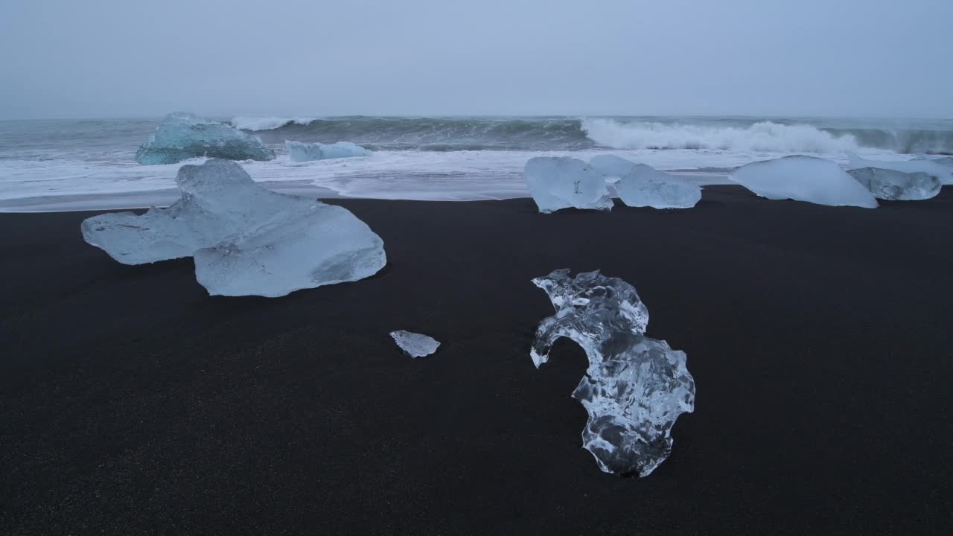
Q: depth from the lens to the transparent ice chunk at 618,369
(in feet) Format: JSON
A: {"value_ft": 5.5}
